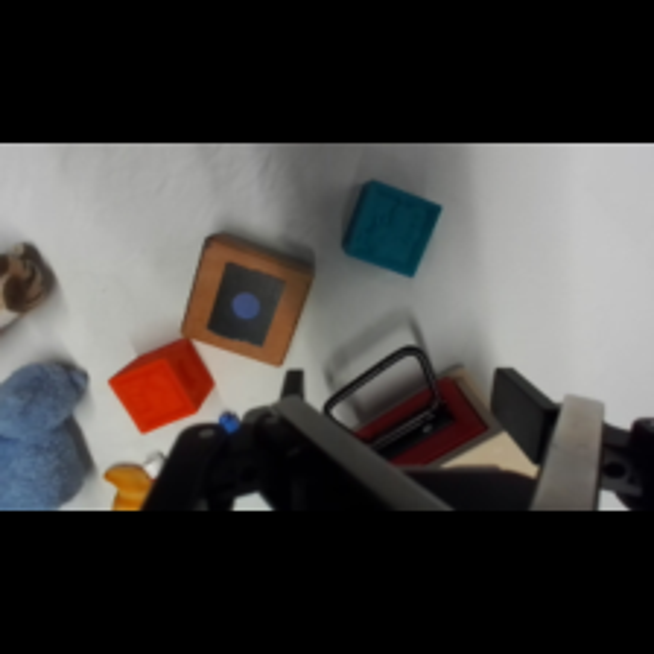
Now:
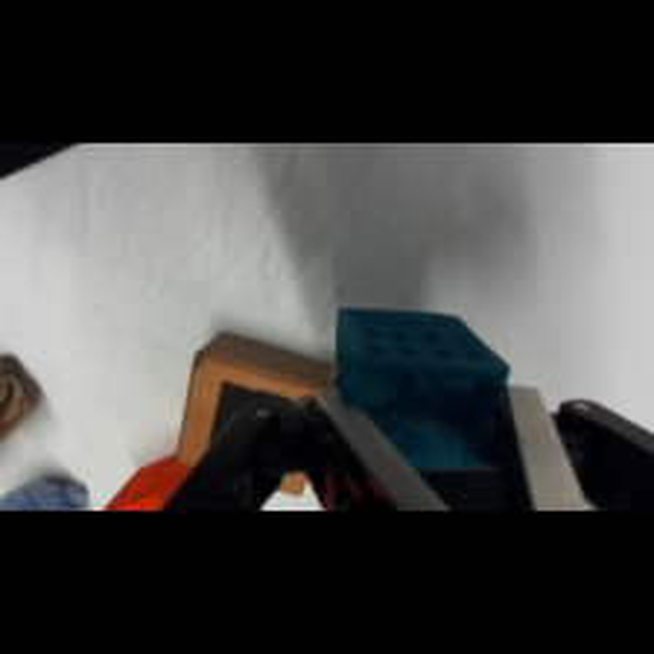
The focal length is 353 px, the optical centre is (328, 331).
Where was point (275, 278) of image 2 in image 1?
[271, 188]
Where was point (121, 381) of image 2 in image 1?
[130, 272]
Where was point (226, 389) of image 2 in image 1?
[228, 269]
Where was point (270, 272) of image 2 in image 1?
[267, 182]
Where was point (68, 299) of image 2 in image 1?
[89, 195]
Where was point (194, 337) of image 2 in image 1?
[199, 235]
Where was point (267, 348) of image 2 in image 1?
[260, 247]
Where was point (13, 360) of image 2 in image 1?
[31, 249]
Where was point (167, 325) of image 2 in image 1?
[177, 223]
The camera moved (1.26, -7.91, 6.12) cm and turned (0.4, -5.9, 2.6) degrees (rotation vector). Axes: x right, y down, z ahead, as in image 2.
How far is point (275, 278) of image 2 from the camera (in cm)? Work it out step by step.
Match in image 1: (271, 188)
Lens distortion: small
Without the rotation = (271, 188) rotated by (-0.4, 5.9, -2.6) degrees = (302, 194)
Parallax in y = 194 − 278 = -84 px
Pixels from centre = 194 − 331 = -137 px
Depth = (focal length × move down − pixels from centre × move ahead) ÷ parallax = (353 × (-7.91) − (-137) × 6.12) ÷ (-84) = (-2792.23 − (-838.44)) ÷ (-84) = -1953.79 ÷ (-84) = 23.3 cm
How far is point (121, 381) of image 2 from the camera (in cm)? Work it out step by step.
Match in image 1: (130, 272)
Lens distortion: small
Without the rotation = (130, 272) rotated by (-0.4, 5.9, -2.6) degrees = (173, 285)
Parallax in y = 285 − 381 = -96 px
Pixels from centre = 285 − 331 = -46 px
Depth = (focal length × move down − pixels from centre × move ahead) ÷ parallax = (353 × (-7.91) − (-46) × 6.12) ÷ (-96) = (-2792.23 − (-281.52)) ÷ (-96) = -2510.71 ÷ (-96) = 26.2 cm
